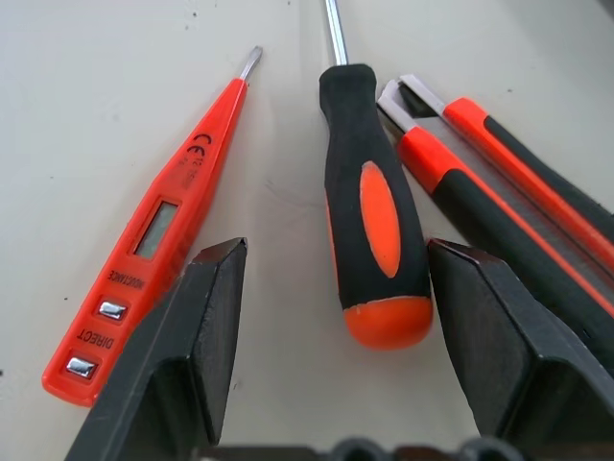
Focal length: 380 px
> What's the depth of the black-and-orange screwdriver near (373,220) in this frame? No need to be exact. Reply in plain English.
9 cm, roughly.
> What does the slim red screwdriver near (158,236) measure across? No need to be exact. Reply in plain English.
Somewhere near 2 cm.
> How far back from the lens is the slim red screwdriver near (158,236)? No need to be exact. Reply in plain English.
Depth: 11 cm.
> how far away is the slim red screwdriver near (158,236) from the black-and-orange screwdriver near (373,220)
No need to be exact. Reply in plain English.
Close to 6 cm.
> length the slim red screwdriver near (158,236) please
No need to be exact. Reply in plain English.
It measures roughly 11 cm.
